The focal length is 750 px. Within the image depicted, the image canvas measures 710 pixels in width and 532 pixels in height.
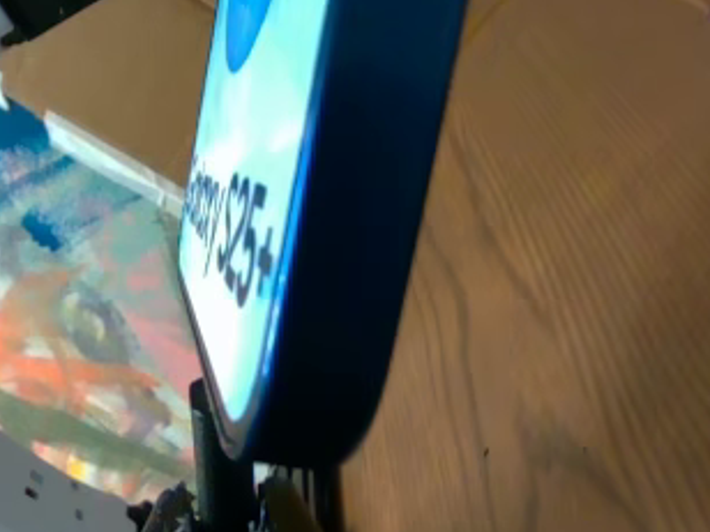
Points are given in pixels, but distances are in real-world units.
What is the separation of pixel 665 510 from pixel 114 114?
686 mm

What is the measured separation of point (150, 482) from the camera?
1166 millimetres

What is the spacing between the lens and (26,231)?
3.011 ft

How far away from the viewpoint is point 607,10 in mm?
613

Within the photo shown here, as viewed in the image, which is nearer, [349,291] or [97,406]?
[349,291]

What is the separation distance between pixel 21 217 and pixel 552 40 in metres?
0.648

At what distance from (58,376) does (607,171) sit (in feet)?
2.725

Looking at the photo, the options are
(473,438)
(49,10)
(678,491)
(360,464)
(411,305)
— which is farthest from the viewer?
(411,305)

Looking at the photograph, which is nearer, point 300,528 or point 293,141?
point 293,141

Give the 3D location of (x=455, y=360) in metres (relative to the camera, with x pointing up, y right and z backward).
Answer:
(-0.065, 0.065, -0.535)

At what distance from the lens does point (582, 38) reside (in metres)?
0.625

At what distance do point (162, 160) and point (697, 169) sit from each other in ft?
1.933

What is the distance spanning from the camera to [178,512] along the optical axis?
8.2cm

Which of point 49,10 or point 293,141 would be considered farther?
point 49,10

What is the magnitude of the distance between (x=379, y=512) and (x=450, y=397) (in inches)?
3.58

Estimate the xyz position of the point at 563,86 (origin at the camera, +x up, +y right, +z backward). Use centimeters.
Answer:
(13.7, 15.4, -60.9)

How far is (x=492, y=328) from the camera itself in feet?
1.708

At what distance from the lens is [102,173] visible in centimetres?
88.7

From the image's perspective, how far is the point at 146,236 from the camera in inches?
37.09

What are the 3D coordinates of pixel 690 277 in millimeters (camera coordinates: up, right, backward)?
(-6, 163, -412)

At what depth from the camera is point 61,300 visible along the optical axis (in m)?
0.980

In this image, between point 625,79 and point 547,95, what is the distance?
8.2cm

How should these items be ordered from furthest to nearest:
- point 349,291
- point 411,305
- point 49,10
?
1. point 411,305
2. point 49,10
3. point 349,291
